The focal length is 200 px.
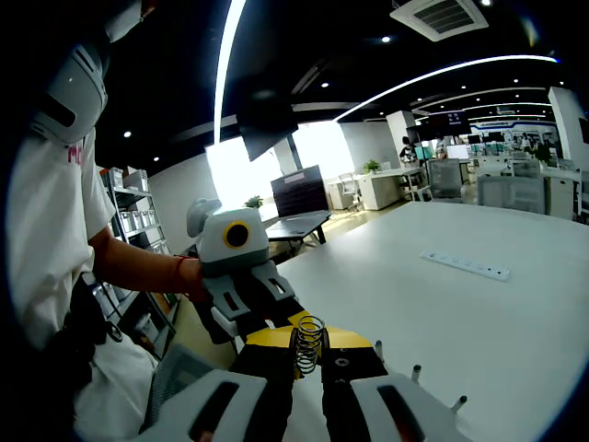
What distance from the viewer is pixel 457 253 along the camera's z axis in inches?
17.65

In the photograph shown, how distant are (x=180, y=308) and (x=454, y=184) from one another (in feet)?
12.422

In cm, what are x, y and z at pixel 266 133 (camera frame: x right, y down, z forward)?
(-19.1, -50.7, 87.6)

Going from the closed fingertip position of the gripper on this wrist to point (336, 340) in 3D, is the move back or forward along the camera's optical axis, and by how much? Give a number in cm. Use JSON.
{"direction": "back", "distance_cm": 3.7}

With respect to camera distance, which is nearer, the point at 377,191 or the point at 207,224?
the point at 207,224

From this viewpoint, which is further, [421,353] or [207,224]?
[421,353]

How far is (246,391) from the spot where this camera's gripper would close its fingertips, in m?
0.088

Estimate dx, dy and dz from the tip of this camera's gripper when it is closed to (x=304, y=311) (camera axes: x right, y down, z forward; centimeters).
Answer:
(-0.4, 0.4, 3.2)

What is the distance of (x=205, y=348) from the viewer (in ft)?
4.194

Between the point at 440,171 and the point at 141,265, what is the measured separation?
8.929ft

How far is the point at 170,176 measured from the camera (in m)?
3.264

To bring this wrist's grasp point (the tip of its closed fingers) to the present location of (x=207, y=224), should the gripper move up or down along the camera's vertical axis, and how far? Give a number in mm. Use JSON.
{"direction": "up", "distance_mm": 71}

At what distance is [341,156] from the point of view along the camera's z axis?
15.374 feet

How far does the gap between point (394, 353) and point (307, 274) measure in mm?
413

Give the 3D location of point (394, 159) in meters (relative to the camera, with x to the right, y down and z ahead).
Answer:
(2.765, -2.292, 5.215)

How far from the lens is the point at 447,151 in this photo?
6.417 ft

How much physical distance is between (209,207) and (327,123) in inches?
203.75

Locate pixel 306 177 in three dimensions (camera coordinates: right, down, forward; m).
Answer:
(0.013, -0.276, 0.913)

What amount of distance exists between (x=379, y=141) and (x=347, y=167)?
1507 millimetres

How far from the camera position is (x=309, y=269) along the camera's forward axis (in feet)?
2.240

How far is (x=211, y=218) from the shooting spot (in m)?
0.165

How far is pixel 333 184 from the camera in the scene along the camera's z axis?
4513mm

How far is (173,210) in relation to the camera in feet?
11.039

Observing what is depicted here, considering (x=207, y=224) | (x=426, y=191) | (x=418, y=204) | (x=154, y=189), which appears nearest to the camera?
(x=207, y=224)

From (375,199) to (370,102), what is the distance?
2.766m

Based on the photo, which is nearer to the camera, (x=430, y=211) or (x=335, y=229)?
(x=430, y=211)

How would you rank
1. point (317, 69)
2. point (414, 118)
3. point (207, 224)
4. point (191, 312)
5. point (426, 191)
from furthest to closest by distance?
1. point (414, 118)
2. point (317, 69)
3. point (426, 191)
4. point (191, 312)
5. point (207, 224)
